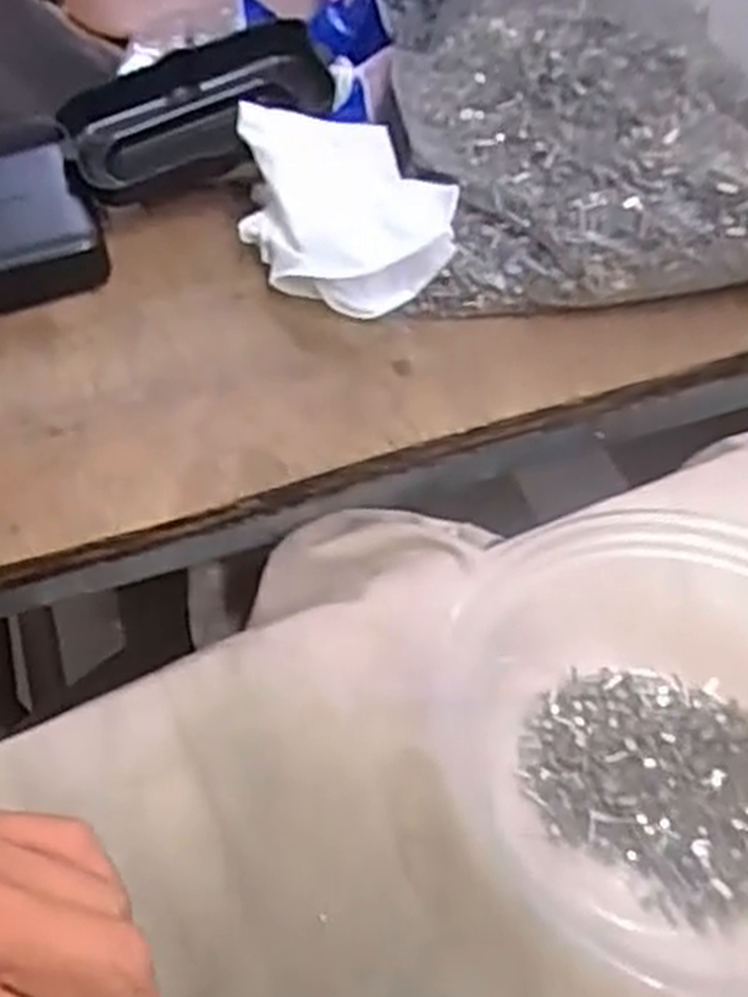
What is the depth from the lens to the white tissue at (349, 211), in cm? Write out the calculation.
Opposite edges: (241, 220), (453, 218)
Physical size parallel to the image plane: about 8.0 cm
Size in the image = sqrt((453 - 241)^2 + (220 - 218)^2) = 212 px
Focal length: about 1020 px
Distance = focal length * physical size / size in the image = 1020 * 8.0 / 212 = 38.5 cm
